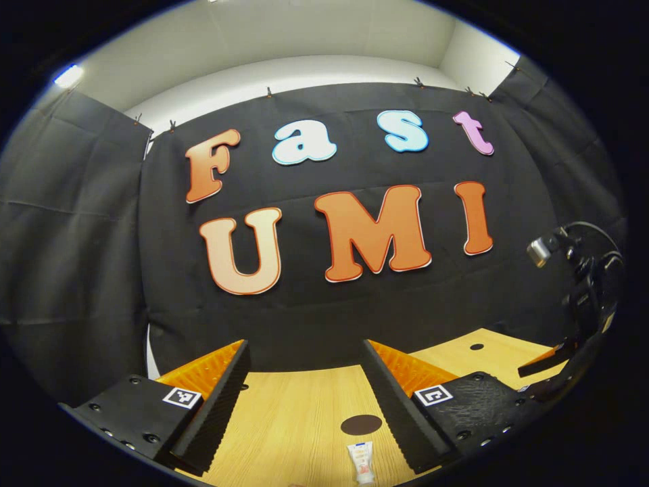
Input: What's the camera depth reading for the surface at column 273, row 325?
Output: Around 66.5 cm
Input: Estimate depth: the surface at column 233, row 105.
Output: Around 81.4 cm
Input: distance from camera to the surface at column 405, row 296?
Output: Around 66.1 cm
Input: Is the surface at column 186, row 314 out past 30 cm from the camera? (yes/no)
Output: Yes
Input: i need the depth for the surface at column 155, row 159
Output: Around 73.6 cm
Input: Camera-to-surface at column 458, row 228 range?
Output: Around 67.5 cm
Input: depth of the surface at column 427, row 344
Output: Around 64.3 cm
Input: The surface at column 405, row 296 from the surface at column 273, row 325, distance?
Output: Around 46.1 cm
